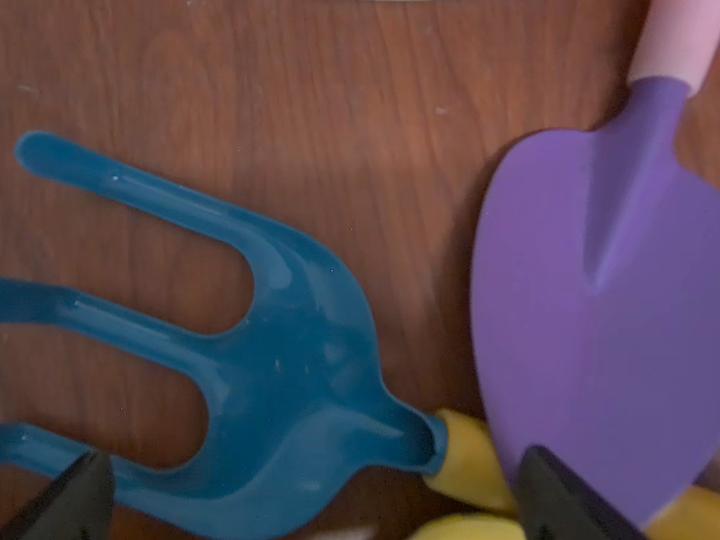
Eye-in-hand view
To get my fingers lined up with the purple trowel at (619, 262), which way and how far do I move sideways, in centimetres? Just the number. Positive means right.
8.1
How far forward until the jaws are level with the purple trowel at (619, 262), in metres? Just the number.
0.037
